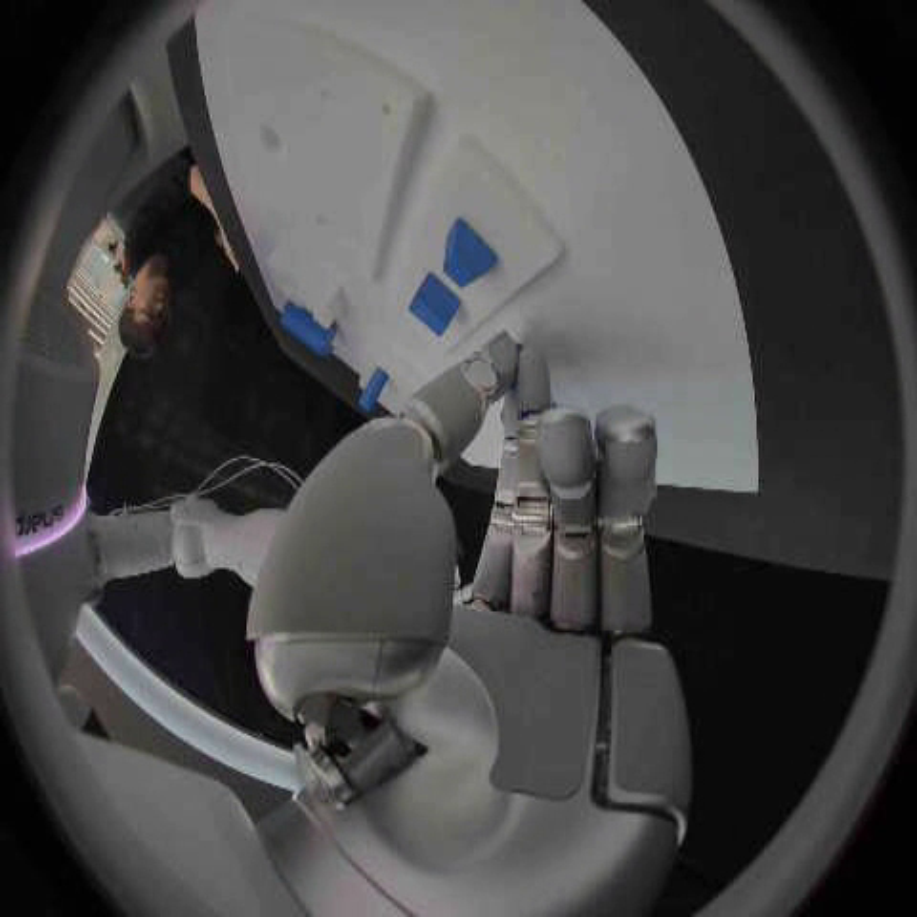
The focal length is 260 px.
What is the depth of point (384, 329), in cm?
20.2
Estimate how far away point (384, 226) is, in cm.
10.7
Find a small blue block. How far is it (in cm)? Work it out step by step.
Location: (469, 256)
Endpoints: (447, 238), (481, 274)
Size in the image = sqrt((481 - 447)^2 + (274 - 238)^2) = 50 px
Actual size ≈ 1.7 cm
Depth = focal length * actual size / size in the image = 260 * 1.7 / 50 = 8.8 cm
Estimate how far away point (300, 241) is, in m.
0.141
